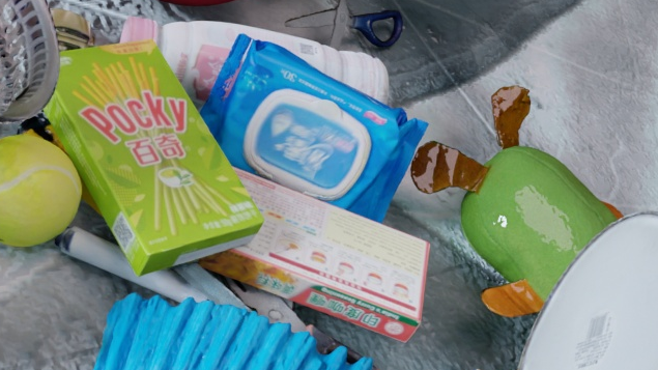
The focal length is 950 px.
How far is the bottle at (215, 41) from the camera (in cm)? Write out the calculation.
Edge pixels: (120, 41), (366, 53)
Physical size across the view: about 18.2 cm
Apparent size = sqrt((366 - 120)^2 + (53 - 41)^2) = 246 px
Distance from the camera = focal length * physical size / apparent size = 950 * 18.2 / 246 = 70.3 cm
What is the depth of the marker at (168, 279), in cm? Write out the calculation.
Edge pixels: (54, 242), (240, 300)
Physical size across the view: about 11.9 cm
Apparent size = sqrt((240 - 54)^2 + (300 - 242)^2) = 195 px
Distance from the camera = focal length * physical size / apparent size = 950 * 11.9 / 195 = 58.0 cm
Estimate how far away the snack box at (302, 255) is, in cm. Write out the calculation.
Edge pixels: (205, 257), (412, 337)
Physical size across the view: about 14.7 cm
Apparent size = sqrt((412 - 205)^2 + (337 - 257)^2) = 222 px
Distance from the camera = focal length * physical size / apparent size = 950 * 14.7 / 222 = 62.9 cm
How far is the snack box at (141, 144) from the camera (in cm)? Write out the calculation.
Edge pixels: (72, 50), (202, 258)
Physical size across the view: about 15.2 cm
Apparent size = sqrt((202 - 72)^2 + (258 - 50)^2) = 245 px
Distance from the camera = focal length * physical size / apparent size = 950 * 15.2 / 245 = 58.9 cm
